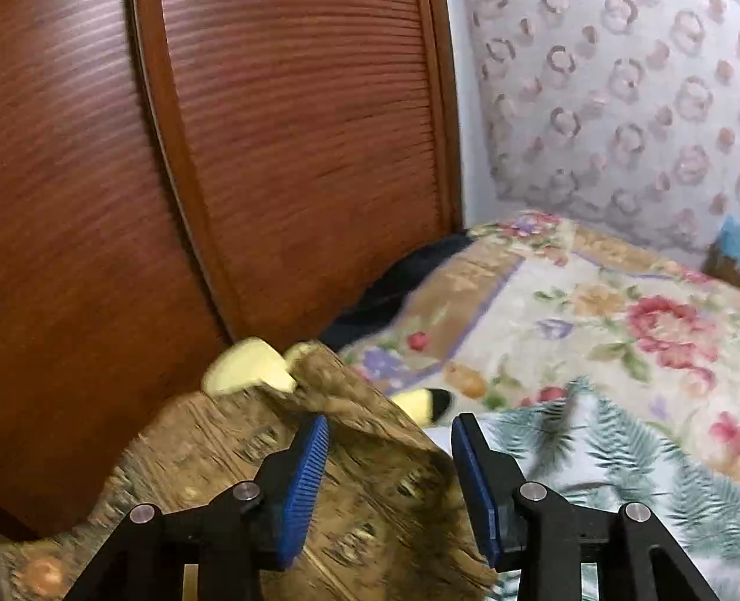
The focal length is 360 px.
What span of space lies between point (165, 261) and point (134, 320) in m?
0.128

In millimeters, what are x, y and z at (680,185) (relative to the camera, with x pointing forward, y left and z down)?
(1093, -1326, -542)

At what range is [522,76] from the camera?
55.58 inches

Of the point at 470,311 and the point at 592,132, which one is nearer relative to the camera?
the point at 470,311

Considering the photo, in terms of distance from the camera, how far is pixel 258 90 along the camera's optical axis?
59.2 cm

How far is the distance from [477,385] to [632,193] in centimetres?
139.5

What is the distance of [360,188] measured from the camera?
0.851 meters

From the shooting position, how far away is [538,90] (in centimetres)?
139.8

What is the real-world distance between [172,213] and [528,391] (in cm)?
70.1

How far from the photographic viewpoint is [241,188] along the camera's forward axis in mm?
644

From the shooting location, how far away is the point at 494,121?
1.662 m

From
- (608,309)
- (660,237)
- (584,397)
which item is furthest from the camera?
(660,237)

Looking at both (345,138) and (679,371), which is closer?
(679,371)

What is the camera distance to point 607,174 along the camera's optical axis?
4.451ft

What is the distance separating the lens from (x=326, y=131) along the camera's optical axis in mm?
733

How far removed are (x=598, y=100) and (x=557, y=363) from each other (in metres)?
1.365

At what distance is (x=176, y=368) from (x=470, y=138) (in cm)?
178.6

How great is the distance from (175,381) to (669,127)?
6.339 ft

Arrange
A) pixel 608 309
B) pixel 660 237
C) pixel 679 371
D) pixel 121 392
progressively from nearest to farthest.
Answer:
pixel 679 371, pixel 121 392, pixel 608 309, pixel 660 237

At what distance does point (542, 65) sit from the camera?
1312 millimetres

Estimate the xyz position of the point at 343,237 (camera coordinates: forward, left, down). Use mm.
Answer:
(860, 64, -150)

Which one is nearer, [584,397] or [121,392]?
[584,397]

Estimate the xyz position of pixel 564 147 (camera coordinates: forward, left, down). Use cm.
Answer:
(146.0, -91.1, -75.3)
